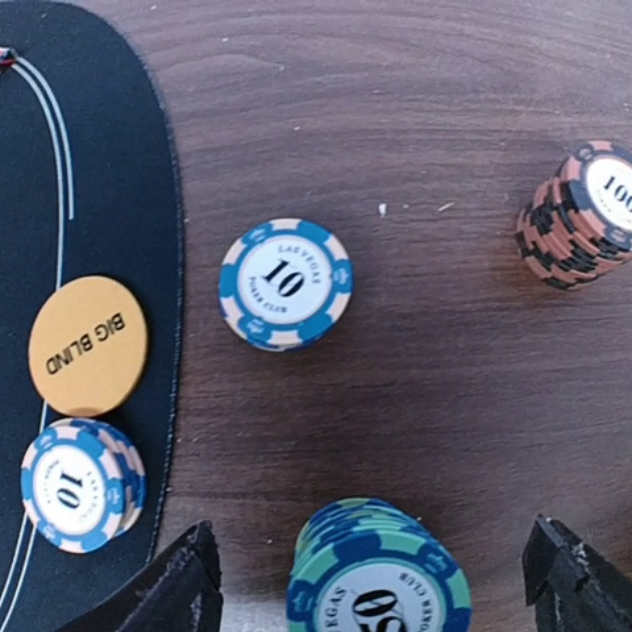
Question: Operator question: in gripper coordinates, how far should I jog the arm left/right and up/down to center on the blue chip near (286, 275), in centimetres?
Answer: Left 2.7 centimetres; up 4.4 centimetres.

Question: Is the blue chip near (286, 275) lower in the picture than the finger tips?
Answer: No.

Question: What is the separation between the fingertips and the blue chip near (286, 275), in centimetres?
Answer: 8.0 centimetres.

